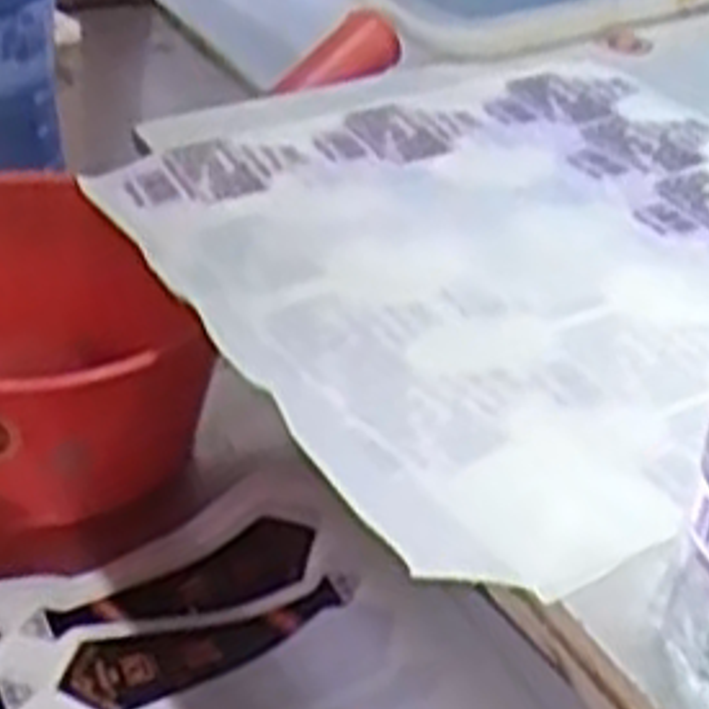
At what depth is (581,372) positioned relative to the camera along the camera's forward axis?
49.4 centimetres

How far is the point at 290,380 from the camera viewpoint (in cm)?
49.4

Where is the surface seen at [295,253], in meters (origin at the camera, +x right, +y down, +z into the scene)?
(-0.022, -0.037, 0.566)

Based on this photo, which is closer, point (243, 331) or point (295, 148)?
point (243, 331)

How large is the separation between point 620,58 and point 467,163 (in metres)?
0.151

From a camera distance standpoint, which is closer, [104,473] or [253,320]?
[253,320]

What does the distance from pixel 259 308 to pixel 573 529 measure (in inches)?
6.50

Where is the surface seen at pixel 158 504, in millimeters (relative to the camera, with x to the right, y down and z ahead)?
(-78, 60, 615)

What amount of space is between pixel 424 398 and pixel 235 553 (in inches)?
5.44

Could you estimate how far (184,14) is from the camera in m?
1.132

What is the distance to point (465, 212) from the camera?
23.40 inches

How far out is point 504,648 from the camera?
1.689 ft

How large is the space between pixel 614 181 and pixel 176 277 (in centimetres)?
18.4

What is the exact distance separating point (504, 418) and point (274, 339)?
3.56 inches

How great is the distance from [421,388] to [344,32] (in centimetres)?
32.5

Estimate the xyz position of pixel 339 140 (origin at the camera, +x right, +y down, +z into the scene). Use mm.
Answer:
(-6, -91, 647)

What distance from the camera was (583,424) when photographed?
0.469m

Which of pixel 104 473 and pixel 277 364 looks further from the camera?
pixel 104 473

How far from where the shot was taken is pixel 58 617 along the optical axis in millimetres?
556

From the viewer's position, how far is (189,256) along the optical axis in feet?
1.887

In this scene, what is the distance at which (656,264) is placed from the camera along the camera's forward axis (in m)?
0.552
